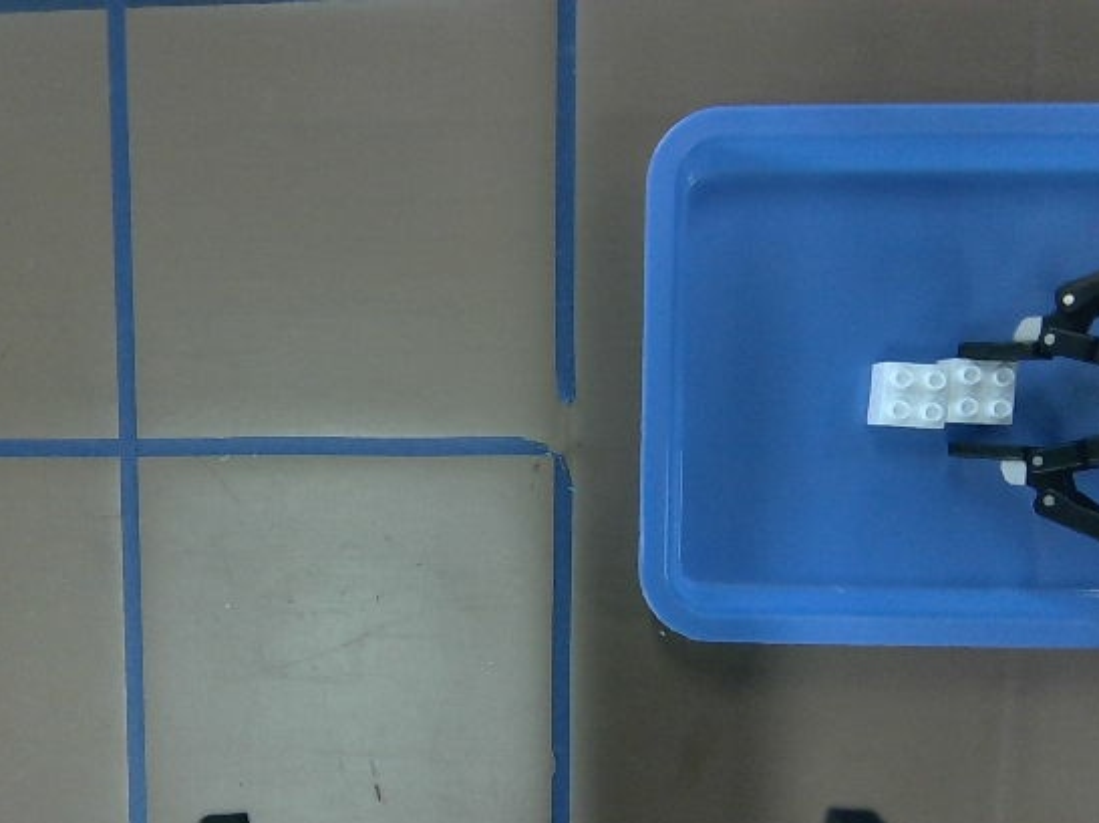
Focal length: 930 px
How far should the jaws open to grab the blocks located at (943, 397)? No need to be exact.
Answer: around 33 mm
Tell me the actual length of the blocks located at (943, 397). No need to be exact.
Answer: around 68 mm
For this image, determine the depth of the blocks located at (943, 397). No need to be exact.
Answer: around 472 mm
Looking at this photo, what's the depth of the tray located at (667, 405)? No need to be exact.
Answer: around 471 mm
